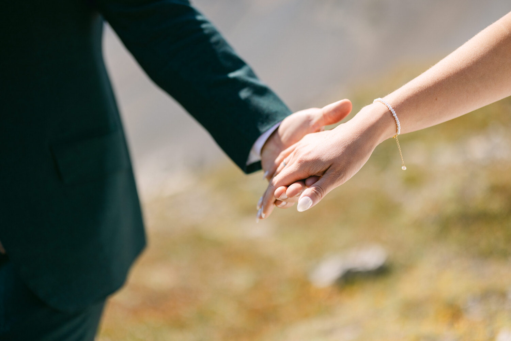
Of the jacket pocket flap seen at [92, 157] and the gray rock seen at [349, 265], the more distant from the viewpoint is the gray rock.
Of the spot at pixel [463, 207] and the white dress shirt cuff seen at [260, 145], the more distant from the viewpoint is the spot at pixel [463, 207].
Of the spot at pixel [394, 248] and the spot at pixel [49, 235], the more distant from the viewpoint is the spot at pixel [394, 248].
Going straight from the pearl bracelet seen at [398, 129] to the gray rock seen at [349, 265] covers 0.98 metres.
